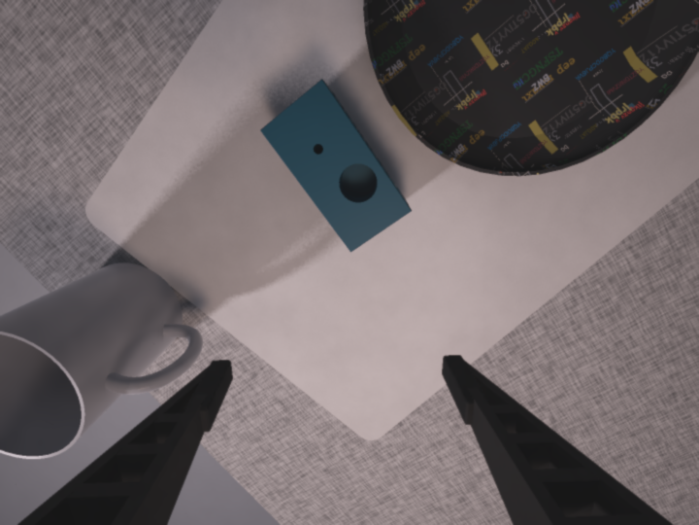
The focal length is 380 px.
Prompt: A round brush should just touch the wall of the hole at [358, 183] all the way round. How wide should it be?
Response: approximately 2cm

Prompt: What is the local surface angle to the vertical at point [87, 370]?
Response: approximately 0°

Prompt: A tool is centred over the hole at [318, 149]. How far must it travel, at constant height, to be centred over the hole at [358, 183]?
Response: approximately 3cm

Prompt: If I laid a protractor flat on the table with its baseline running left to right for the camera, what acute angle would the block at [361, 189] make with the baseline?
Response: approximately 54°

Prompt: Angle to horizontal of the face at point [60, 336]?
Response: approximately 90°

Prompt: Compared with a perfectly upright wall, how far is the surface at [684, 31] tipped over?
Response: approximately 52°

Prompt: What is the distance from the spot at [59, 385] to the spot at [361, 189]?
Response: approximately 26cm

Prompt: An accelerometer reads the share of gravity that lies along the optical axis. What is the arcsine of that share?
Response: approximately 72°

